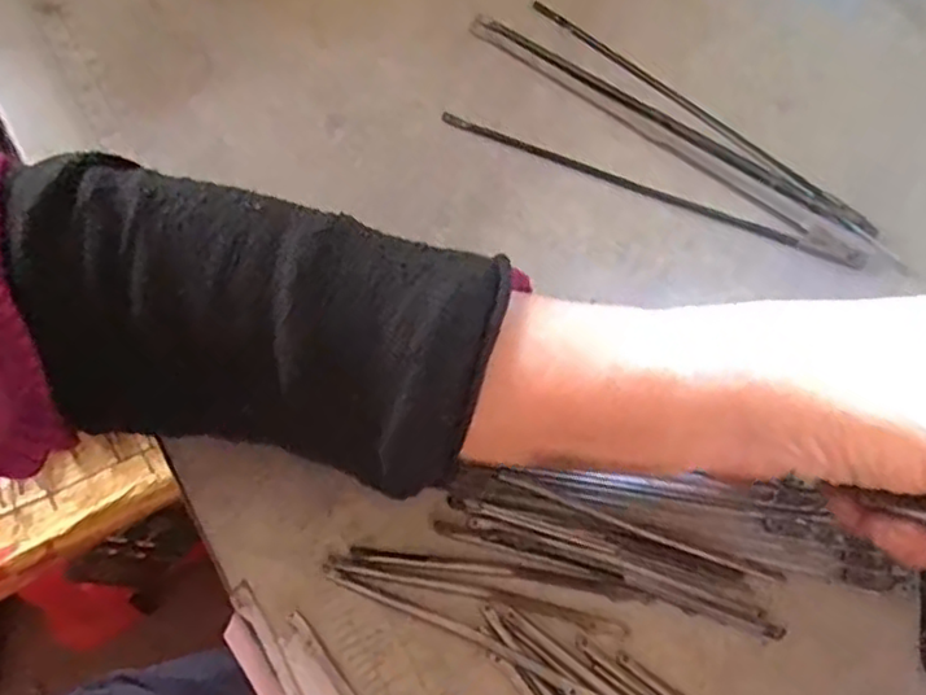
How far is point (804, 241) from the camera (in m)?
0.320
